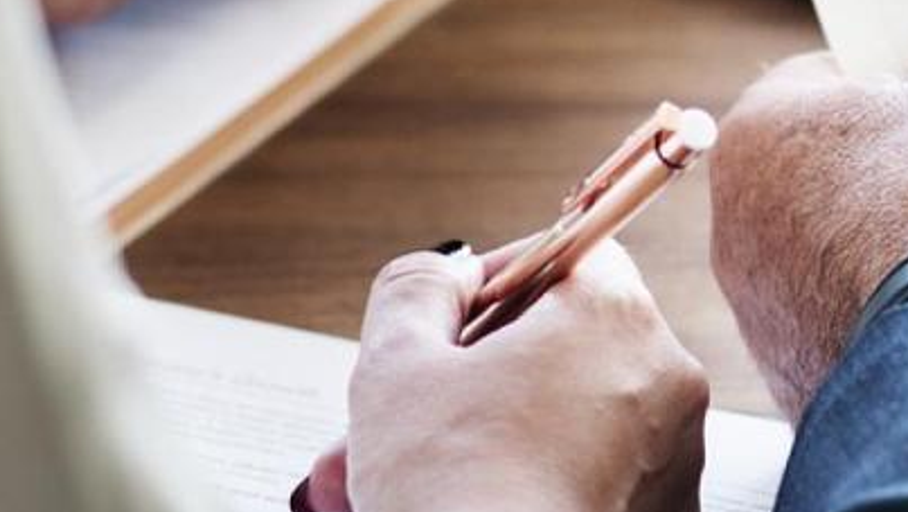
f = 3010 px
> Check whether the distance from the camera to the rose gold pen near (595, 213) is below 14 inches.
No
> camera to the spot at (100, 73) distance pls
I need it in inches.
42.6
> Looking at this photo, what's the depth of the spot at (722, 474)? I need it in inches.
32.7
